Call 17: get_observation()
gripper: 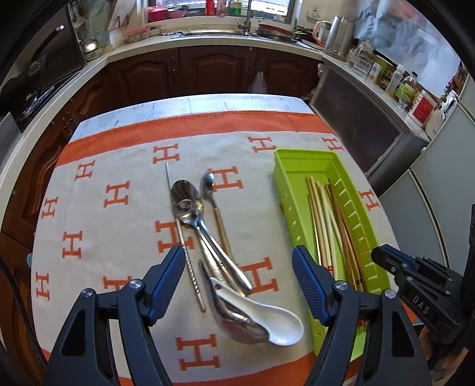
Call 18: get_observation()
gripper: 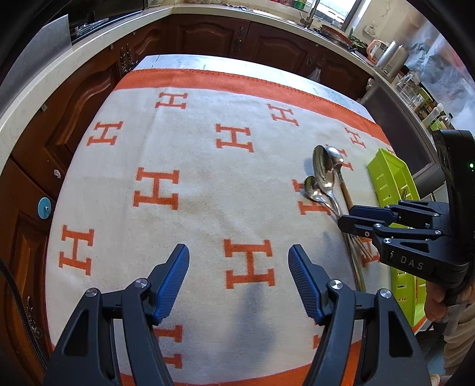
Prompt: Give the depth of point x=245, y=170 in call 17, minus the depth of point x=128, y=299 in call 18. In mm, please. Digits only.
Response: 226

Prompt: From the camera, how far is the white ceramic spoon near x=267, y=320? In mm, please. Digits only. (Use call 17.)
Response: 175

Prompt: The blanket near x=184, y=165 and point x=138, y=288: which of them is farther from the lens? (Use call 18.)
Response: blanket near x=184, y=165

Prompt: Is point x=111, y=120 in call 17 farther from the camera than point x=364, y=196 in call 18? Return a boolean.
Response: true

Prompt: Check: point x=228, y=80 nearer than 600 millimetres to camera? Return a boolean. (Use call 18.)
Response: true

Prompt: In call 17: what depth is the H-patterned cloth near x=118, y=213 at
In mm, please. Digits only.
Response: 225

